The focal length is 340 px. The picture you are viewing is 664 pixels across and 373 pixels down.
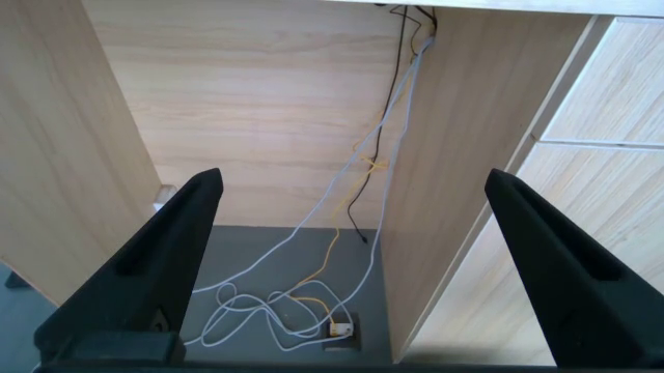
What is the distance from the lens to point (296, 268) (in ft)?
3.736

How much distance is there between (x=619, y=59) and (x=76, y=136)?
0.888 m

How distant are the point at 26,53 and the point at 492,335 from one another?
1.039 metres

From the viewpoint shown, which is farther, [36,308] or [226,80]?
[36,308]

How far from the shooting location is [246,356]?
1.002m

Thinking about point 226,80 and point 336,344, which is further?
point 336,344

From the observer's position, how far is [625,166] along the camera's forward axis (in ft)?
1.283

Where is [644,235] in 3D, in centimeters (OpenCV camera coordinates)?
(42.0, 5.4, 48.6)

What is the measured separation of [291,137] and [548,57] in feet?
2.280

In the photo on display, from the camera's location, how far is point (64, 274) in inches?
28.64

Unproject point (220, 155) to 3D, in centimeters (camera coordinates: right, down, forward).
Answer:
(-32.7, -11.4, 102.3)

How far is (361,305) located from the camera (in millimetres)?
1079

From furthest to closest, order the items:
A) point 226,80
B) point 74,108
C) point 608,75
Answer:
point 226,80 → point 74,108 → point 608,75

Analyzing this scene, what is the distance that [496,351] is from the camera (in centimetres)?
83.0

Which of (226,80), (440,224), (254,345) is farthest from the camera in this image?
(254,345)

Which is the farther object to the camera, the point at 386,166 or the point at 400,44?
the point at 386,166

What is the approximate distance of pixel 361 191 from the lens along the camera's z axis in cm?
110.8

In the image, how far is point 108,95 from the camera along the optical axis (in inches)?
32.54

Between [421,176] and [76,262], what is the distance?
2.487 feet

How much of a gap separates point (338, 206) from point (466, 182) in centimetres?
65.1

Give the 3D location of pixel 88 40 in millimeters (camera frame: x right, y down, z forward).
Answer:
(-525, -333, 759)

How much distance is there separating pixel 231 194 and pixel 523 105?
922mm

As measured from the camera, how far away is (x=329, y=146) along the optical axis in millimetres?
992
